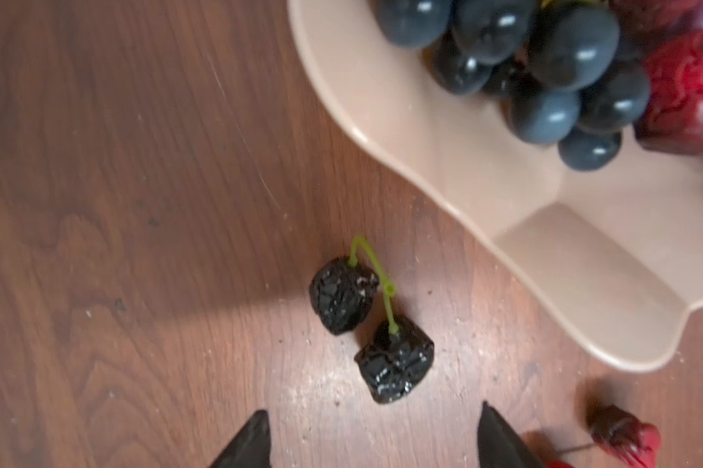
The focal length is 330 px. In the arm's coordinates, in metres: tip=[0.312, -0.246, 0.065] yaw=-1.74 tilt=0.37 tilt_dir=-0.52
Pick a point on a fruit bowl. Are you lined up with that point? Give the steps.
Fruit bowl: pixel (630, 243)
Spot straight below the gripper: (362, 365)
Offset right in the picture ≈ 0.091 m
Offset up in the picture ≈ 0.045 m
Picture right, in the arm's axes = (cos(yaw), sin(yaw)) = (cos(-1.74), sin(-1.74)) = (-0.168, -0.986)
Picture up, in the arm's axes = (-sin(yaw), cos(yaw)) = (0.986, -0.168)
Move = offset right × picture right + offset up × picture up = 0.091 × (-0.168, -0.986) + 0.045 × (0.986, -0.168) = (0.029, -0.097) m
Goal = tip + move = (0.312, -0.246) + (0.029, -0.097) = (0.341, -0.343) m
Length of the move = √(0.029² + (-0.097)²) = 0.101 m
Lined up (within 0.02 m)? 0.101 ≥ 0.02, so no
